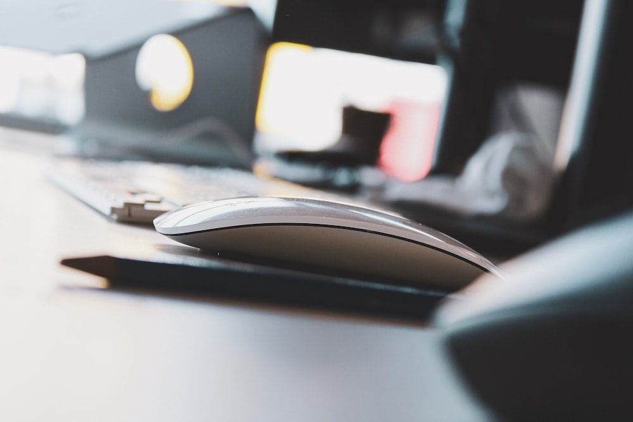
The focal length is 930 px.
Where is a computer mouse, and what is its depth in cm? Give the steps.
Location: (328, 240)
Edges: (159, 217), (495, 267)
Apparent size = sqrt((495 - 159)**2 + (267 - 217)**2) = 340 px
Physical size ~ 11.4 cm
Distance = focal length * physical size / apparent size = 930 * 11.4 / 340 = 31.2 cm
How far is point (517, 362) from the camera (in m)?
0.242
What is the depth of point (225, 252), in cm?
31.4
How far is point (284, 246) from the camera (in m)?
0.311
